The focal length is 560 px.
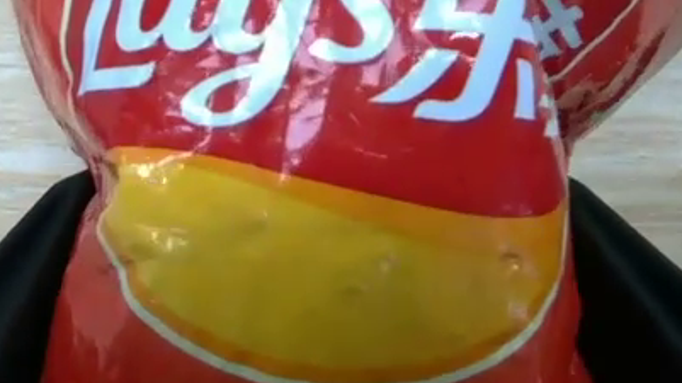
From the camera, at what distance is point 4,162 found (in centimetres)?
13.7

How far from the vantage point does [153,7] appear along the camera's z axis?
0.211 feet

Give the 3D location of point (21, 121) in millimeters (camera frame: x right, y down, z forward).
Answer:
(-84, -19, 139)

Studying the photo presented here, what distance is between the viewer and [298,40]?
0.06 m

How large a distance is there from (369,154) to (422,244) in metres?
0.01

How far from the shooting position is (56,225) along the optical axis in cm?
9.1

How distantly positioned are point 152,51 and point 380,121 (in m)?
0.03

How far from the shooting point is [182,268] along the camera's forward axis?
60 millimetres

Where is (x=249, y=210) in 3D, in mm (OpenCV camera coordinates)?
(-10, 2, 61)

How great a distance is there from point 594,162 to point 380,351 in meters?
0.12

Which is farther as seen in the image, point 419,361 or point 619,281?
point 619,281

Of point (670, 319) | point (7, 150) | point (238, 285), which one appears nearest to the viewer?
point (238, 285)

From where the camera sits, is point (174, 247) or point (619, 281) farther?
point (619, 281)

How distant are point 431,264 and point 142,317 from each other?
0.03 meters

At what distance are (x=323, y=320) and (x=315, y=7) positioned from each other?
35 mm

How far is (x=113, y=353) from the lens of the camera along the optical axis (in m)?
0.06

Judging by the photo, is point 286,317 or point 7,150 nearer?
point 286,317

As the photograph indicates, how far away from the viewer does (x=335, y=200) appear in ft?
0.20

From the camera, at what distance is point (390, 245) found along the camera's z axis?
6.2 cm

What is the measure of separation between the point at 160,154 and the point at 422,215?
3.1 centimetres

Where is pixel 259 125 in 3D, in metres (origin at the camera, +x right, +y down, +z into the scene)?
(-0.009, -0.007, 0.062)

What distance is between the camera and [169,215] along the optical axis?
0.201 feet

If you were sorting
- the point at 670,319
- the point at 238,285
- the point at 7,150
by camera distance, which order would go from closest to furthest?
the point at 238,285 < the point at 670,319 < the point at 7,150
